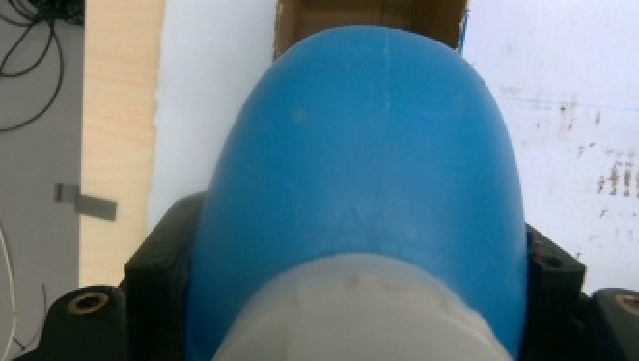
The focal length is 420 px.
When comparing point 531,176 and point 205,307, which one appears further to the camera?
point 531,176

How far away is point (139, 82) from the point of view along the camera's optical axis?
0.394m

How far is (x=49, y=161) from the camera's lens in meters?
1.092

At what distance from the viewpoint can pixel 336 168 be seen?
74mm

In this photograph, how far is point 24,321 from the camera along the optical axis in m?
1.154

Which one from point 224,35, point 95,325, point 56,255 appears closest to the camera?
point 95,325

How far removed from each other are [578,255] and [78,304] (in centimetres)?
43.1

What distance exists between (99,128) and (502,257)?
1.362ft

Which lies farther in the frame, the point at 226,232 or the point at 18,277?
the point at 18,277

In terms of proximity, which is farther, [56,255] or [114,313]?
[56,255]

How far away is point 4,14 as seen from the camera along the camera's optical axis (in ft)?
3.409

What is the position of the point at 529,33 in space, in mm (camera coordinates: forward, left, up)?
(375, -180, 126)

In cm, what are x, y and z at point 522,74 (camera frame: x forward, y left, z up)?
(38.1, -17.6, 9.3)

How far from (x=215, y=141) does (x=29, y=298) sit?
44.08 inches

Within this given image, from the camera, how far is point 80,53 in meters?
1.049

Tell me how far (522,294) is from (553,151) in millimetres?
352

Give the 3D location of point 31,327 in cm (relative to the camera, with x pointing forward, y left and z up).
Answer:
(115.6, 84.6, -43.1)

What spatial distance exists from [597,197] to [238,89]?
338mm

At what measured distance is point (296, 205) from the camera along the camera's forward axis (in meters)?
0.073

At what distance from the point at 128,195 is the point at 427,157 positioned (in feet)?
1.302

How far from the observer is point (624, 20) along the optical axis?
370 mm

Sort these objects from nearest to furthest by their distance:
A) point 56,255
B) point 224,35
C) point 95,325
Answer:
point 95,325 < point 224,35 < point 56,255

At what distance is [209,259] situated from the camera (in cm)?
7.7
